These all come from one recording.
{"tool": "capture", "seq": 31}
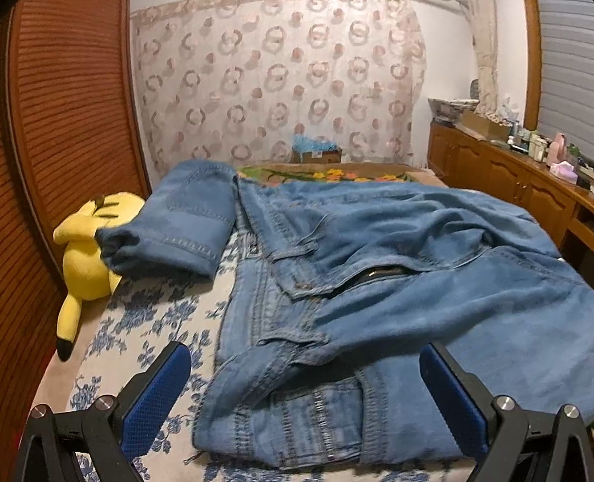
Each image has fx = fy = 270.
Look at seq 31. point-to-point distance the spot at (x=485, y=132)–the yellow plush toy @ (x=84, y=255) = 80.5 in.
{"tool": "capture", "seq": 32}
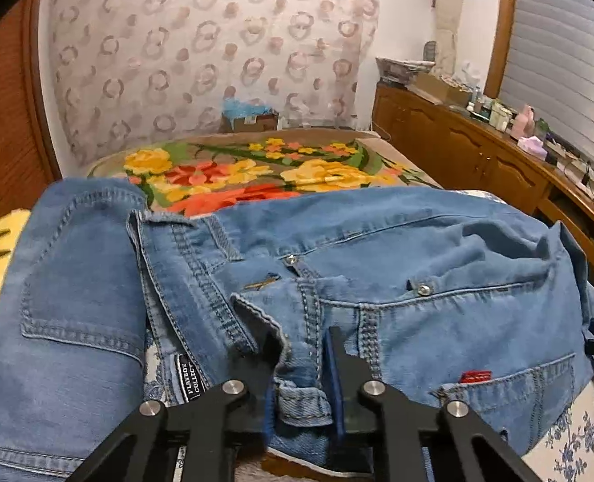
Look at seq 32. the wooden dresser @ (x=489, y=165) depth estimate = 43.6 in.
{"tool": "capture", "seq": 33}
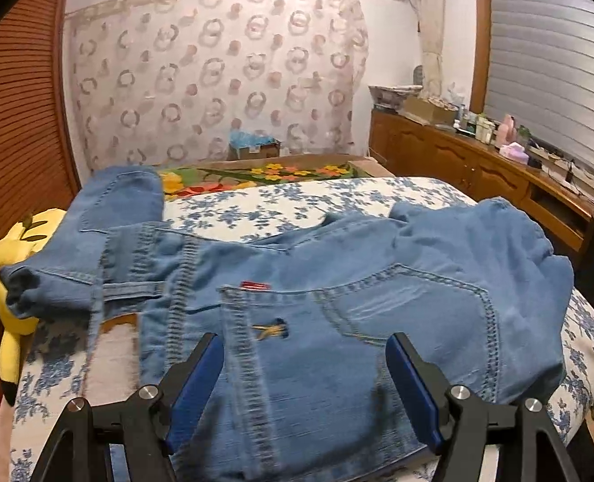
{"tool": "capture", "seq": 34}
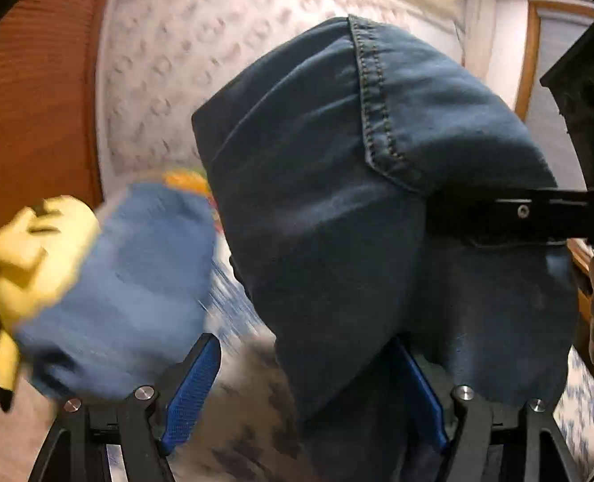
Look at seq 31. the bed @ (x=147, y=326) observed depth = 8.9 in.
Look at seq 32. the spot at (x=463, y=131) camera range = 47.8 in.
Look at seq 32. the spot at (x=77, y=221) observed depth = 6.7 in.
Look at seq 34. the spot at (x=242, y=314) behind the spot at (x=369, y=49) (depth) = 6.6 in.
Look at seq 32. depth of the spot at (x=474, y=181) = 47.9 in.
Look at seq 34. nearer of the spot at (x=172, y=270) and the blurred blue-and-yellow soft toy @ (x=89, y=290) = The blurred blue-and-yellow soft toy @ (x=89, y=290).
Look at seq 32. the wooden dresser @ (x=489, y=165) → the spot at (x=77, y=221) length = 59.9 in.
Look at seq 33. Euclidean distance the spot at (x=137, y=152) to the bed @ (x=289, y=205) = 71.9 in.
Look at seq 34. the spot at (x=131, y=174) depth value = 67.9 in.
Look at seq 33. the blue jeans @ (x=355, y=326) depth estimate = 6.1 in.
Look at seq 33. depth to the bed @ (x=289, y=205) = 14.5 in.
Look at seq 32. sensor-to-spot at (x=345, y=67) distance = 64.9 in.
